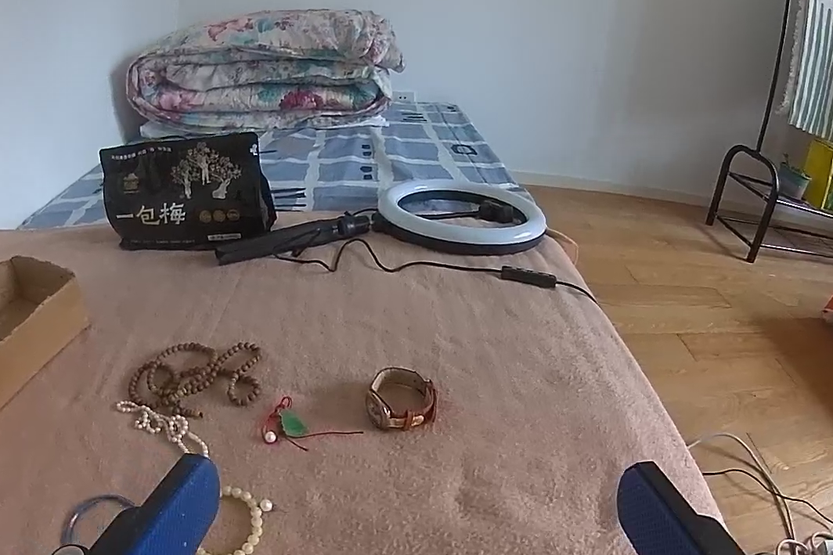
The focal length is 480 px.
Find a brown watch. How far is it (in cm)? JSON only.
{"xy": [402, 400], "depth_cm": 40.4}
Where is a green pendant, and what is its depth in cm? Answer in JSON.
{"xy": [293, 423], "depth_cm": 37.2}
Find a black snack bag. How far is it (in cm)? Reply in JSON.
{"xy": [187, 200], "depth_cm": 56.4}
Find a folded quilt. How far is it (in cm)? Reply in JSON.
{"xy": [261, 71], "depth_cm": 109.1}
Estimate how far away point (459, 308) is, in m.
0.52
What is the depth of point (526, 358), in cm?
45.6
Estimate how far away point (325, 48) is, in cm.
104.4
